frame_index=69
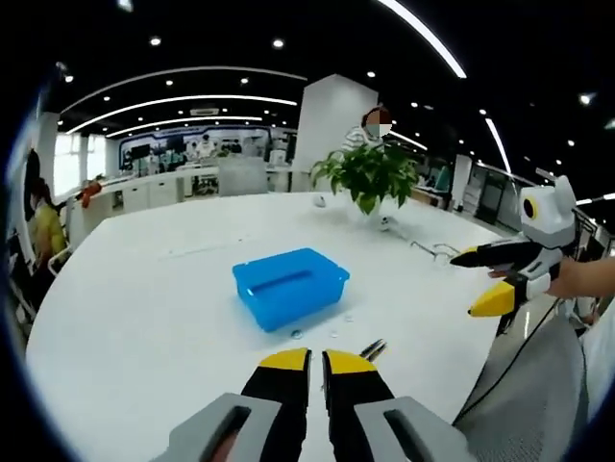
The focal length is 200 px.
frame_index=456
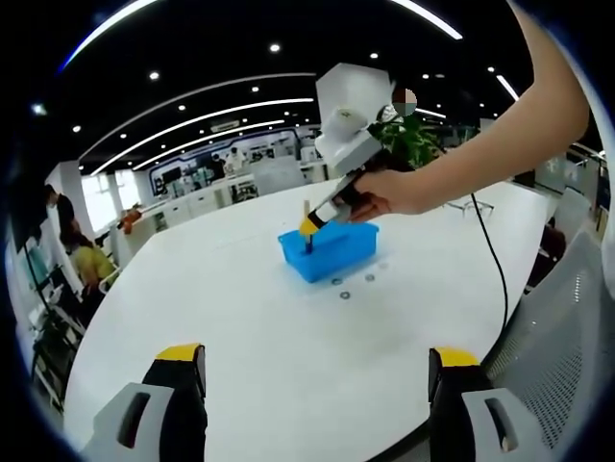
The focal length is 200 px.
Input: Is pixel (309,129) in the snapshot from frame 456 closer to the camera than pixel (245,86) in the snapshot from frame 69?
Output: no
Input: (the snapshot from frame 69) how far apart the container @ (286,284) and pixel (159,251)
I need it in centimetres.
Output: 37.1 cm
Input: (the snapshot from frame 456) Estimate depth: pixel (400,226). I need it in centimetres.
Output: 48.8 cm
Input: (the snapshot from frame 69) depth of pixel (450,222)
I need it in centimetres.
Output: 105.8 cm
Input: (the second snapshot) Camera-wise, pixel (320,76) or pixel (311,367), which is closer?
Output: pixel (311,367)
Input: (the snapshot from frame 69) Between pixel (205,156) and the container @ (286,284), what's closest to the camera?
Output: the container @ (286,284)
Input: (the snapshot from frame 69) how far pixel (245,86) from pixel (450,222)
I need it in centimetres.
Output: 450.5 cm
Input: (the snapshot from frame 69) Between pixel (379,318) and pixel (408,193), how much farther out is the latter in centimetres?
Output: 34.0 cm
